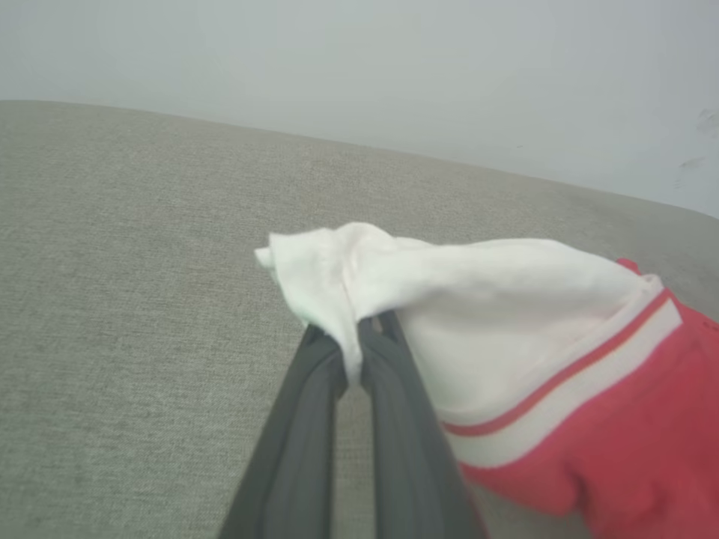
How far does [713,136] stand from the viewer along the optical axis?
66.4 cm

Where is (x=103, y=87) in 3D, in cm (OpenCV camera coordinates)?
(-40.7, -29.0, 57.5)

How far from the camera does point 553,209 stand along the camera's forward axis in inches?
15.88

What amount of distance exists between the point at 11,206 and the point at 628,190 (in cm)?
94.8

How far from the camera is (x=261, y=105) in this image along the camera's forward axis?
23.58 inches

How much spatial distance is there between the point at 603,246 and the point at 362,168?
260 millimetres

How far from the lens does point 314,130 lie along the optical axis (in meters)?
0.626

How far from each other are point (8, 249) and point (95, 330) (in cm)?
9.5

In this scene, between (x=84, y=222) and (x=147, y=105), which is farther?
(x=147, y=105)

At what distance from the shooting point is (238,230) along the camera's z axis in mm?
277

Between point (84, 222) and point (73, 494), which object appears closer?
point (73, 494)

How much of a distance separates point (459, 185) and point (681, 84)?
0.543 metres

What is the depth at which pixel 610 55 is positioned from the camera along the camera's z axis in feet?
1.858

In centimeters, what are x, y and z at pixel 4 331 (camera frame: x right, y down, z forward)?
(-18.5, 3.2, 19.1)

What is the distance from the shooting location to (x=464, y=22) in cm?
52.6

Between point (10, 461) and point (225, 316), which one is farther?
point (225, 316)

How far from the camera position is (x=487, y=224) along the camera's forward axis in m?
0.348
